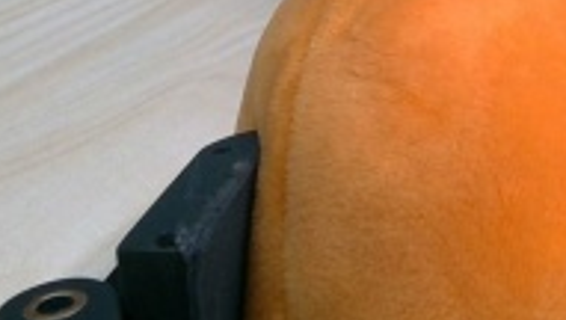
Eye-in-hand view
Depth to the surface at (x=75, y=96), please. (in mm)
203 millimetres.
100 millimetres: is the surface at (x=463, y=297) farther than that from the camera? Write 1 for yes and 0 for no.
0
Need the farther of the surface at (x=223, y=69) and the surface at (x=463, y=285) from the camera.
The surface at (x=223, y=69).
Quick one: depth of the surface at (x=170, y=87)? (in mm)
209 millimetres.
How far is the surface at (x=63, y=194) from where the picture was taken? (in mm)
180 millimetres.
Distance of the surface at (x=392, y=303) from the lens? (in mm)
70 millimetres.
